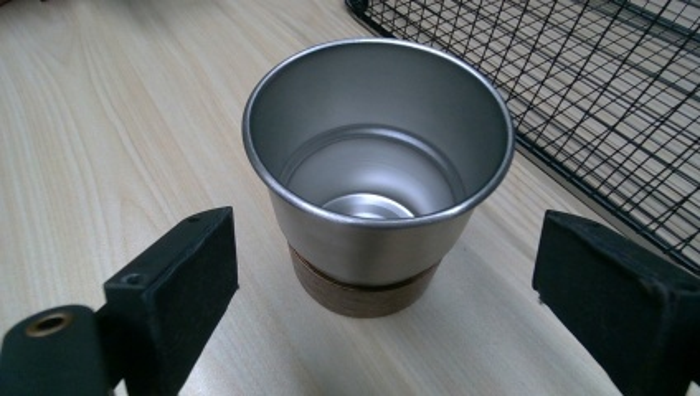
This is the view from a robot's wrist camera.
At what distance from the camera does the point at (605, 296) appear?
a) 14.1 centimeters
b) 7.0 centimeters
b

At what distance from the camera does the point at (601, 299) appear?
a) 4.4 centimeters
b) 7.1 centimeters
b

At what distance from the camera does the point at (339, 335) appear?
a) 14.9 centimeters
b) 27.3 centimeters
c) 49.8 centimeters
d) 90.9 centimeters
a

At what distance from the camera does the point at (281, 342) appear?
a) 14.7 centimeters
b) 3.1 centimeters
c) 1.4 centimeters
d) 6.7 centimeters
a

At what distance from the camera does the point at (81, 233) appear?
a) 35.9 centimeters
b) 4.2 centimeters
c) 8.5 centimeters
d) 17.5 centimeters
d

